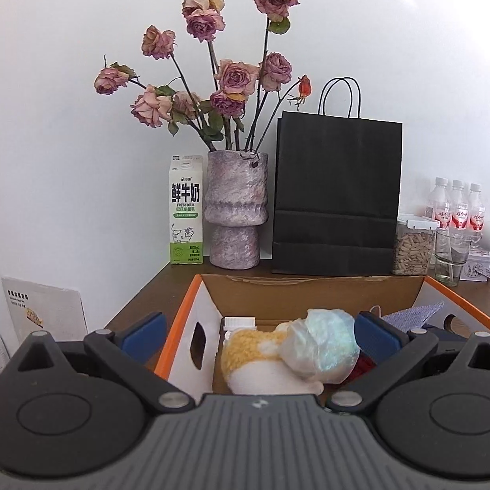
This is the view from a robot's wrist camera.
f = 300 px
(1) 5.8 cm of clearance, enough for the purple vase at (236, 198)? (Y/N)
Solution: N
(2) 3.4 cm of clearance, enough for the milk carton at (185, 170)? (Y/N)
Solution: N
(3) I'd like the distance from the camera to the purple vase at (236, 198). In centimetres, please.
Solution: Its depth is about 55.9 cm.
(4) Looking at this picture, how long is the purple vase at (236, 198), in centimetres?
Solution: Best guess, 23.7 cm.
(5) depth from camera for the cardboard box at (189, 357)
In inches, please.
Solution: 9.2 in from the camera.
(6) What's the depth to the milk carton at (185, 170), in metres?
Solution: Close to 0.583 m.
